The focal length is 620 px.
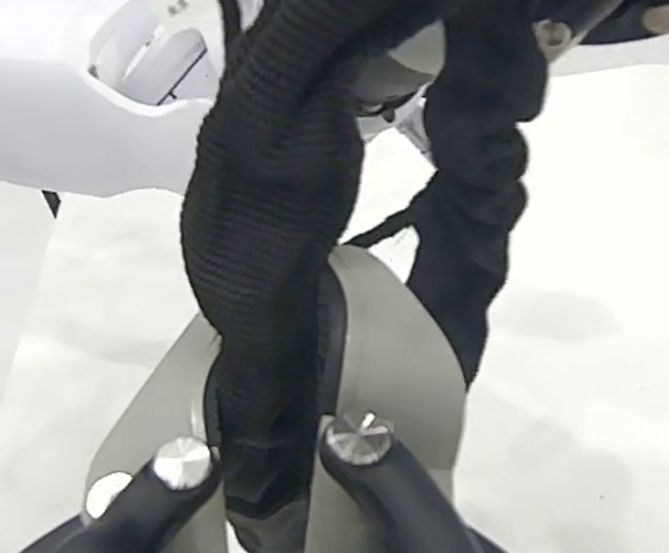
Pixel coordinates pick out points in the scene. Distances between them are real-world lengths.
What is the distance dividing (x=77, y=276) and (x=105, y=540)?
17.12 inches

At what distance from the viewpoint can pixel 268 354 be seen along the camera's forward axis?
0.323 feet

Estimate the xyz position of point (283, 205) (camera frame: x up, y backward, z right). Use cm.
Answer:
(1.0, -8.8, -0.8)

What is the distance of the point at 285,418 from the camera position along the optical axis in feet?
0.344

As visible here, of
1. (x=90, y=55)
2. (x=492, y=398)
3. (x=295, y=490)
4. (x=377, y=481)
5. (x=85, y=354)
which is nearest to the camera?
(x=377, y=481)

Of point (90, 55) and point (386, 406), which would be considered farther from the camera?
point (90, 55)

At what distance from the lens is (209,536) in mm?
83

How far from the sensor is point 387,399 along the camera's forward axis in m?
0.097

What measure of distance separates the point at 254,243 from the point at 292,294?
0.011 metres

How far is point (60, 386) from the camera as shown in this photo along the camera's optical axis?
0.390 m

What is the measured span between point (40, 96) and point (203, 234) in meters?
0.212

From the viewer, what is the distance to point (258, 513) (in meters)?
0.112

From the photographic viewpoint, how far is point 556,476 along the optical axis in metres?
0.320

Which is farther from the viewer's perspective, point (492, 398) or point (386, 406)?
point (492, 398)

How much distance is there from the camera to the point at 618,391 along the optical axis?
354mm

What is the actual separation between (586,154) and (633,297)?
0.164 metres

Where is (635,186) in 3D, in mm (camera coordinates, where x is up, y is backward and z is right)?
(68, -485, 227)

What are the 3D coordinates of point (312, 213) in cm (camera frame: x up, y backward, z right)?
(0.9, -8.9, -0.4)

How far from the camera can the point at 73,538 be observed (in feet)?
0.238

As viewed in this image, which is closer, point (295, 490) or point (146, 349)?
point (295, 490)

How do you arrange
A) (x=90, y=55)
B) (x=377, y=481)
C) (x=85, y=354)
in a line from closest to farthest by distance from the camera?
(x=377, y=481)
(x=90, y=55)
(x=85, y=354)

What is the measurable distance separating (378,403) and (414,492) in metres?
0.019

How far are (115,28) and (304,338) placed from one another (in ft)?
0.734
